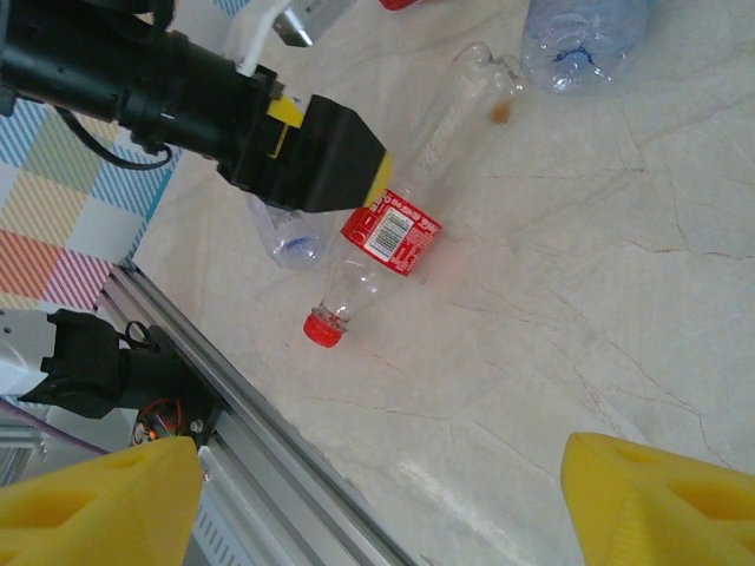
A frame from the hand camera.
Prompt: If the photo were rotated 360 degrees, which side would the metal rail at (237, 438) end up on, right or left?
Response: left

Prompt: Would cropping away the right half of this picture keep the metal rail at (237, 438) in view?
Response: yes

